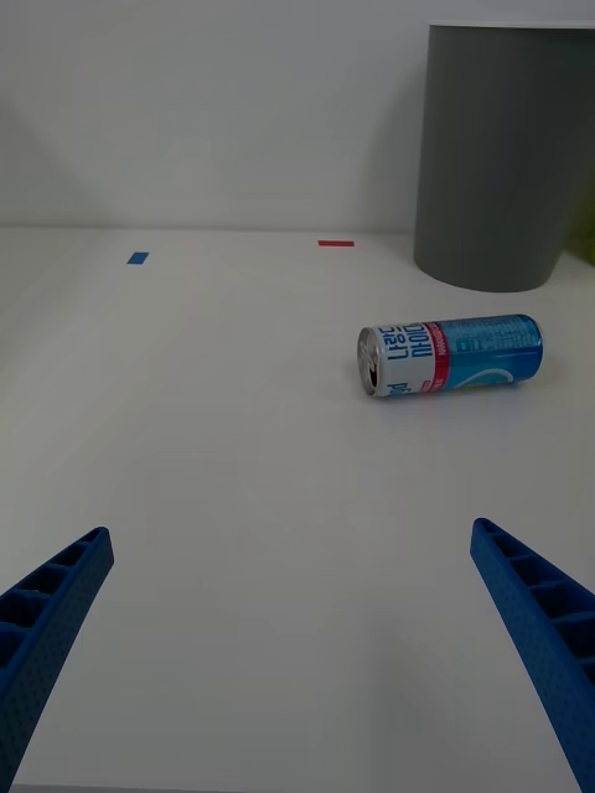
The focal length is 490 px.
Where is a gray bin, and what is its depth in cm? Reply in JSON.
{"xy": [508, 149], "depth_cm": 42.6}
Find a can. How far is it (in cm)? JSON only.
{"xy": [453, 356], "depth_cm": 35.0}
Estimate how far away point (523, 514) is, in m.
0.287
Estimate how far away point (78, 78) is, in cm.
55.2
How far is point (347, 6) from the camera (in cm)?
50.8
